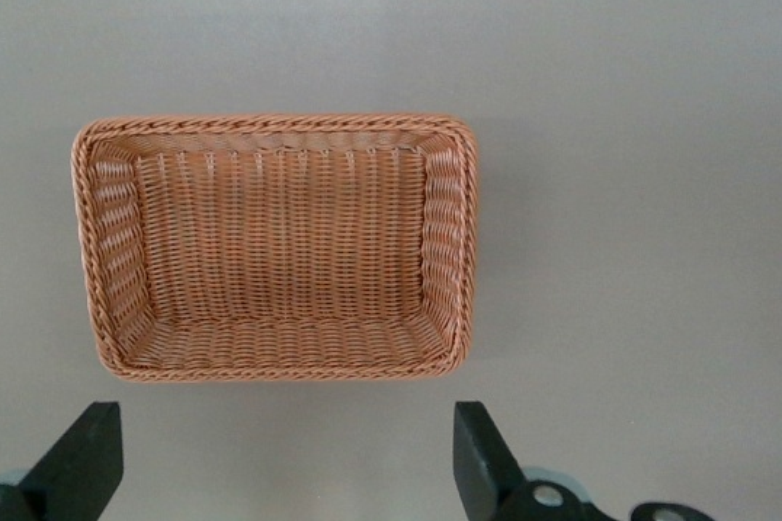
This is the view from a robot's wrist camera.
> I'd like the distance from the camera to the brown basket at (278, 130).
18.5 inches.
